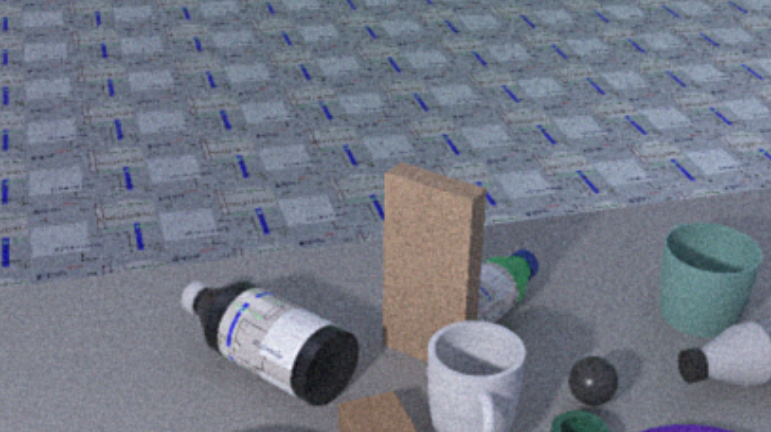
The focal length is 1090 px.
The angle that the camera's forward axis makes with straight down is 60°.
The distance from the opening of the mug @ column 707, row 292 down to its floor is 7.3 cm.
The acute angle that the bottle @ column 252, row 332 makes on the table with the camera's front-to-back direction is 51°.
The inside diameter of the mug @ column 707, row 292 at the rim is 8.7 cm.
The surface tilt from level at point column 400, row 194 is 90°.
